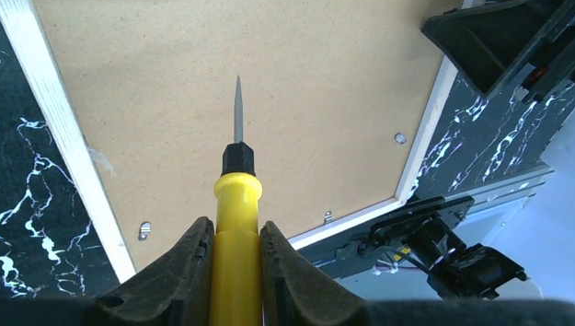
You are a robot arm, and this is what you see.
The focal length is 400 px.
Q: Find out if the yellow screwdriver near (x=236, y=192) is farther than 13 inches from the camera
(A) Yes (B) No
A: B
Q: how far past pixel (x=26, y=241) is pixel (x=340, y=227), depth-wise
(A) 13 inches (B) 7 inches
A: B
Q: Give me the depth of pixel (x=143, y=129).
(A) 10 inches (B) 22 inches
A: A
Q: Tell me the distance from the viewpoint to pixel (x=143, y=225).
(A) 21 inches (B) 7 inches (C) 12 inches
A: C
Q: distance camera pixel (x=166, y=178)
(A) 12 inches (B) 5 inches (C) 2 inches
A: A
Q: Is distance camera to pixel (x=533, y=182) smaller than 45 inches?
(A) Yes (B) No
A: A
